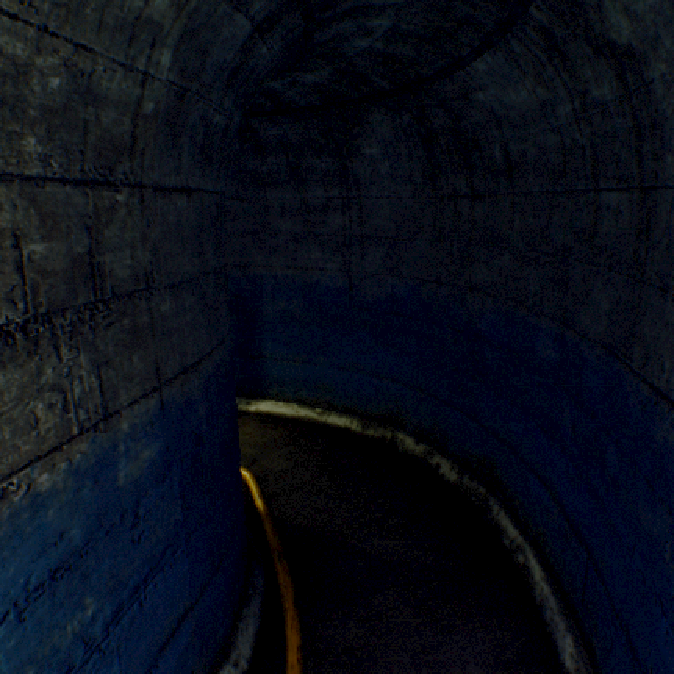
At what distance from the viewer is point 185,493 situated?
6.56 feet

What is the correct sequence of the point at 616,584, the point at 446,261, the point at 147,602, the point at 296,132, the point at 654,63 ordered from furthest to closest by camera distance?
the point at 296,132 > the point at 446,261 > the point at 616,584 > the point at 147,602 > the point at 654,63

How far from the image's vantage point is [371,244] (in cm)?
448

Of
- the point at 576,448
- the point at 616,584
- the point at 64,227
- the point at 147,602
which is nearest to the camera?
the point at 64,227

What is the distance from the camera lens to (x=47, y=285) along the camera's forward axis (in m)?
1.29

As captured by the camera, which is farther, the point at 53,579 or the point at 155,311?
the point at 155,311

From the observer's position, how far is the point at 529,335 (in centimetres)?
299

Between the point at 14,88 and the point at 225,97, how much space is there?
1.01m

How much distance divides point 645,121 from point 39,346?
1.98m

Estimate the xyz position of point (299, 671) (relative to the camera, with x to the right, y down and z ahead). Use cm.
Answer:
(-17, 159, 241)

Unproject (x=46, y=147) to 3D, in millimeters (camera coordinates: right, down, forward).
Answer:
(-684, -451, 1225)

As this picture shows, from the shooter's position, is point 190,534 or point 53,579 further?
point 190,534

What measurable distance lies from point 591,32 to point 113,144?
1637 millimetres

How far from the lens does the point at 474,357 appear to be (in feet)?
12.2

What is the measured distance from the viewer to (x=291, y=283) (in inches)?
200

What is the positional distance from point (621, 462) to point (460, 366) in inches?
77.4

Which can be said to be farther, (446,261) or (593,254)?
(446,261)

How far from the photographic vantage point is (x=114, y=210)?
4.93ft

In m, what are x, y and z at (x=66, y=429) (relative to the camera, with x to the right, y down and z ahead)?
(-0.71, 0.24, 1.38)

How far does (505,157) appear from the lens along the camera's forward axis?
3003mm

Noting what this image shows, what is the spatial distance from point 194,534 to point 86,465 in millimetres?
779

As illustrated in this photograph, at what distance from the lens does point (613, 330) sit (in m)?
2.04

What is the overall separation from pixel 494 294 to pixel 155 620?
8.70 ft
